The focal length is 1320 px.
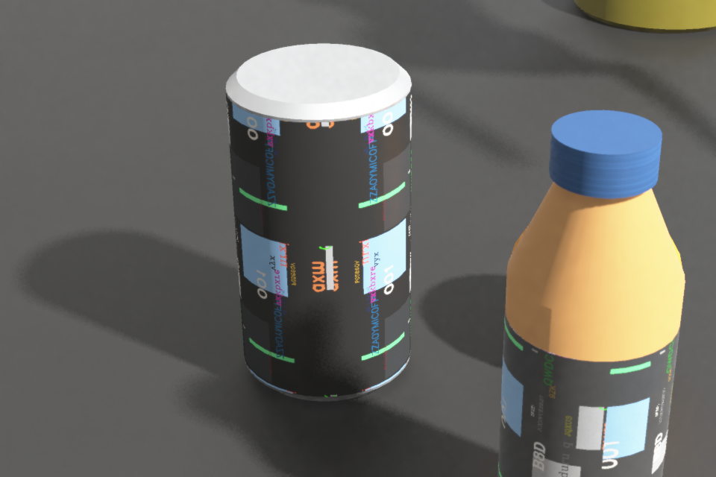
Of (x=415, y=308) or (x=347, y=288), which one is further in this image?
(x=415, y=308)

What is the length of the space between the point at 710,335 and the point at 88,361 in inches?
9.90

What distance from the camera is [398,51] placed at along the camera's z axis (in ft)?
2.716

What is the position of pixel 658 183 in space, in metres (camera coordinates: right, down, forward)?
(0.150, -0.027, 0.659)

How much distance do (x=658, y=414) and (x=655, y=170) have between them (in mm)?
75

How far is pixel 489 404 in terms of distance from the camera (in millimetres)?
498

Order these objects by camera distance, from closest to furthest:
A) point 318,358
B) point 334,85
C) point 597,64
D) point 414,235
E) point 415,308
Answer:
point 334,85 → point 318,358 → point 415,308 → point 414,235 → point 597,64

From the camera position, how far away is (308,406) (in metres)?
0.498

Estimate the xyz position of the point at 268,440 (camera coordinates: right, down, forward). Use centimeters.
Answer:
(-3.3, 7.3, 48.1)

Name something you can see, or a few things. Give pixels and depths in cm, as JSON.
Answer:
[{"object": "can", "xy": [322, 218], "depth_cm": 45.9}]

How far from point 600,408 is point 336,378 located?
0.456 ft

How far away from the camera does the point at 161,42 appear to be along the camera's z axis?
0.849 m

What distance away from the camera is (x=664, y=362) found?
0.377m

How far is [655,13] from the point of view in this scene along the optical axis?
33.11 inches

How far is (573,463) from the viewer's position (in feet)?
1.267

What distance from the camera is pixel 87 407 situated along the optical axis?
500mm

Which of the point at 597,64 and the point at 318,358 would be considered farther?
the point at 597,64

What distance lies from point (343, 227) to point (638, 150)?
138 millimetres
